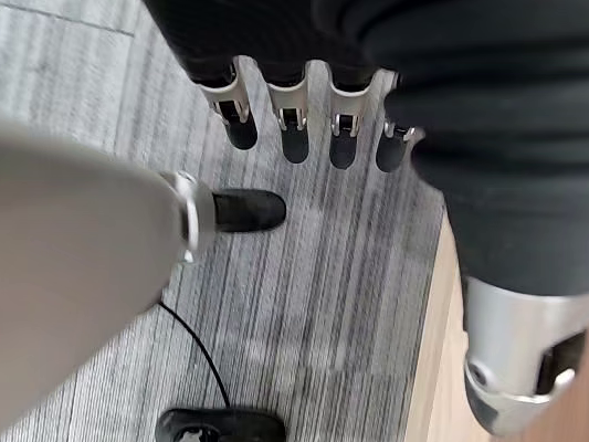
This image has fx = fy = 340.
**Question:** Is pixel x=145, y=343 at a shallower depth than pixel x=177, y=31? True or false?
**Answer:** false

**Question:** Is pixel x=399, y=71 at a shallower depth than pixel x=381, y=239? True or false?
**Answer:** true

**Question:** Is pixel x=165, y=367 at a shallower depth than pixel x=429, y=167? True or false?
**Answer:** false

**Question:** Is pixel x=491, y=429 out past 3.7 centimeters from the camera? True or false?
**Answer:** true

